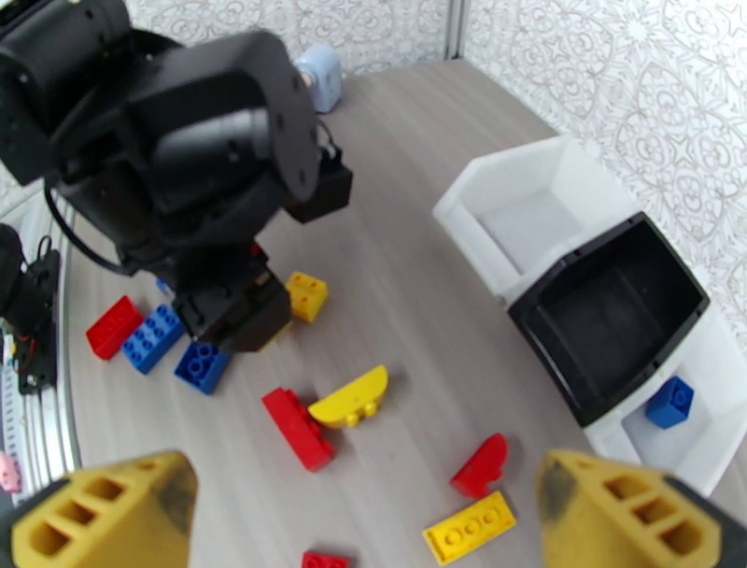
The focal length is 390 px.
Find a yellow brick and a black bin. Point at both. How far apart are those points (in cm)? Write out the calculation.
Yellow brick: at (309, 292), depth ≈ 33.4 cm
Black bin: at (618, 303), depth ≈ 34.1 cm
Gap in the image plane ≈ 31.0 cm
Depth gap = 34.1 - 33.4 = 0.7 cm
Total distance = sqrt(gap in the image plane^2 + depth gap^2) = sqrt(31.0^2 + 0.7^2) = 31.0 cm
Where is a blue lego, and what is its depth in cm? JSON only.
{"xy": [162, 328], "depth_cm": 31.4}
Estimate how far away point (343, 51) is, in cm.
59.4
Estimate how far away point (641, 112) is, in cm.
36.5
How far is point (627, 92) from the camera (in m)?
0.371
